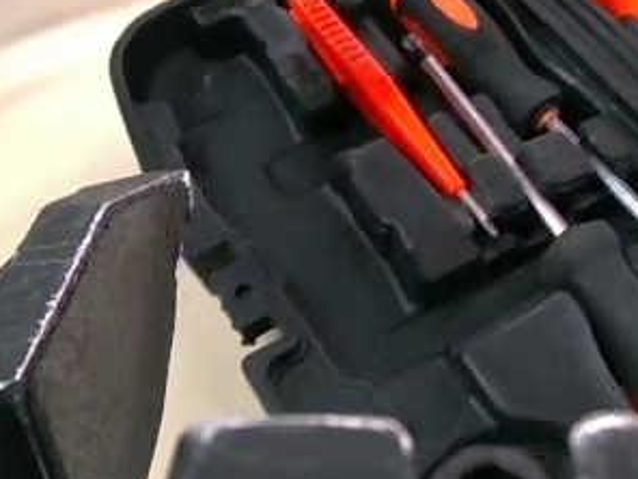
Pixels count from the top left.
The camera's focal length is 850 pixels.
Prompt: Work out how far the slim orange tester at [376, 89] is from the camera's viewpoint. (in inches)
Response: Maybe 10.5 inches.

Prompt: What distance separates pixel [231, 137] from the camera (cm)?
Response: 28.7 centimeters from the camera.

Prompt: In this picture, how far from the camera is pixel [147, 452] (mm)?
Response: The camera is 85 millimeters from pixel [147, 452].

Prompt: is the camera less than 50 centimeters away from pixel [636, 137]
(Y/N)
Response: Y

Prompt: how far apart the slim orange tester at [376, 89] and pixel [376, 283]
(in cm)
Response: Roughly 6.3 centimeters.

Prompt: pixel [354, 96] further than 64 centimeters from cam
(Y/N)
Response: N

